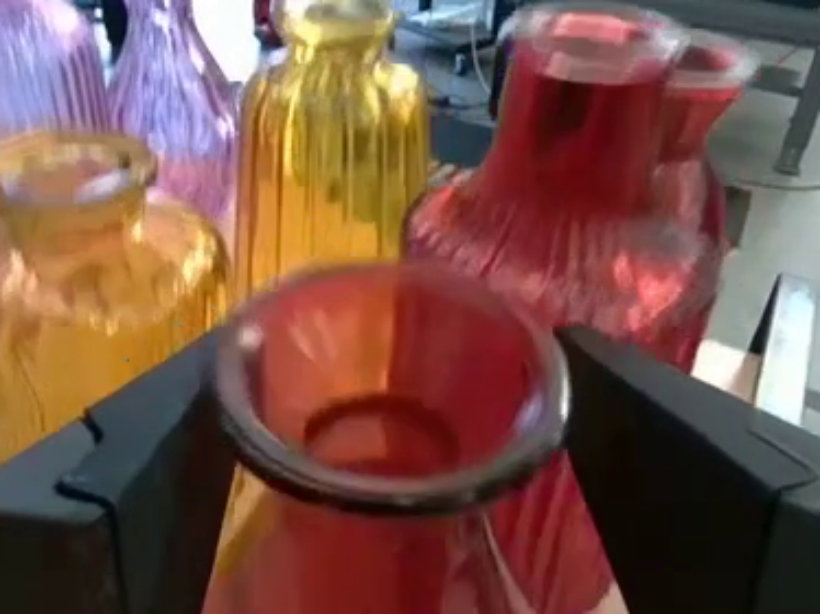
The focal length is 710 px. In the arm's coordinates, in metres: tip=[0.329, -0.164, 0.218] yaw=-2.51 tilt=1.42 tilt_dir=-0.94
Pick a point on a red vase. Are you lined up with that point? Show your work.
Red vase: at (386, 439)
Where the gripper would land if lowered vertically: (407, 354)
Offset right in the image ≈ -0.004 m
Offset up in the image ≈ -0.016 m
Image right, in the arm's axes = (cos(yaw), sin(yaw)) = (cos(-2.51), sin(-2.51)) = (-0.807, -0.590)
Image up, in the arm's axes = (-sin(yaw), cos(yaw)) = (0.590, -0.807)
Move = offset right * image right + offset up * image up = -0.004 * (-0.807, -0.590) + (-0.016) * (0.590, -0.807) = (-0.006, 0.015) m
New position = tip + move = (0.329, -0.164) + (-0.006, 0.015) = (0.323, -0.149) m
Length of the move = sqrt((-0.006)^2 + 0.015^2) = 0.016 m
Lined up (within 0.02 m)? 0.016 < 0.02, so yes
